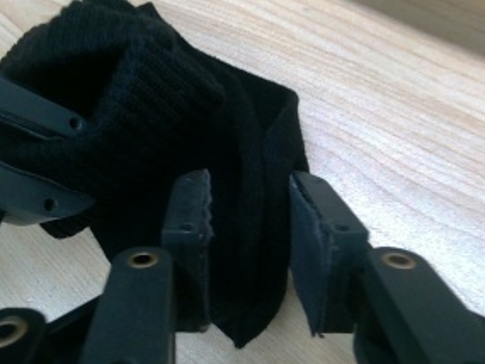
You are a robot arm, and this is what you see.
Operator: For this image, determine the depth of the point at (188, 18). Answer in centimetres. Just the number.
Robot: 16.7
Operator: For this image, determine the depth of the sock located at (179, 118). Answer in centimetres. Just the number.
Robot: 9.3
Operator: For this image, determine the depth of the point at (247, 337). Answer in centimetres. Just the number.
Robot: 11.8
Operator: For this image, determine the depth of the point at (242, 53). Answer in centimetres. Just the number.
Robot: 15.6
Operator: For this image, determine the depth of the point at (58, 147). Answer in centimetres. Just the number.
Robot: 8.0
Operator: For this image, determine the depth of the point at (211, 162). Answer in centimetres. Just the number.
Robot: 10.5
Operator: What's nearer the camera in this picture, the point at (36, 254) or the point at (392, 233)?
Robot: point at (392, 233)
